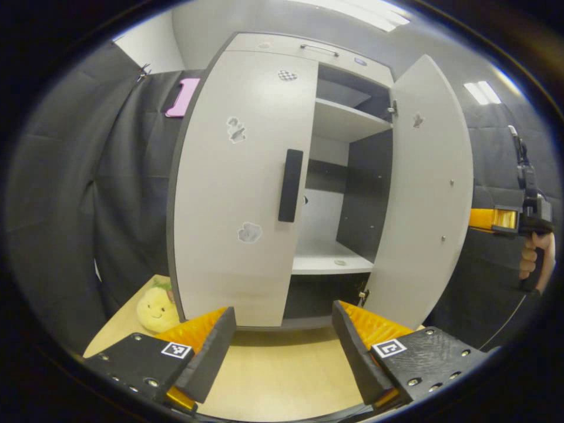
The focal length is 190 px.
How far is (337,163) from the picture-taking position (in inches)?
26.37

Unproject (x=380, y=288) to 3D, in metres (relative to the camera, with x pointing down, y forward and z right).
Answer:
(0.234, 0.418, 0.266)

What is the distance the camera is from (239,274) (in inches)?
15.04

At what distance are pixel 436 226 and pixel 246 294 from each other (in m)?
0.445

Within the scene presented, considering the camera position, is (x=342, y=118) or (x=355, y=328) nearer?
(x=355, y=328)

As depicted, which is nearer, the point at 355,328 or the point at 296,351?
the point at 355,328

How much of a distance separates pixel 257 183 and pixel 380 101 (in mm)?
491

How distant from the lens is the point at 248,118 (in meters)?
0.335

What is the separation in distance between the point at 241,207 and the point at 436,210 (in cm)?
39.3

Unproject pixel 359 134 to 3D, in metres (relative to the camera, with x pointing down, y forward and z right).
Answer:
(-0.292, 0.542, 0.260)

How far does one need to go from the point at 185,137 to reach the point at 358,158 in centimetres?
54.7

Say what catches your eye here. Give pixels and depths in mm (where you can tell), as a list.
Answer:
- pale shoe cabinet (283,50)
- dark upright handle (289,185): 336 mm
- light wooden bench (277,376)
- yellow plush toy (158,308): 383 mm

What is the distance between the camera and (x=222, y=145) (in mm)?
336

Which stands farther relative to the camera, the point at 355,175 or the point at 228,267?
the point at 355,175

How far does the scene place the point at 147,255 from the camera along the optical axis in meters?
0.803

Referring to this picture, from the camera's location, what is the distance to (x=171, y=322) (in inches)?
15.29

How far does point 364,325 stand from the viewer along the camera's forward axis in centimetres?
9.8

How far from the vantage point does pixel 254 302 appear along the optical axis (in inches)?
15.79
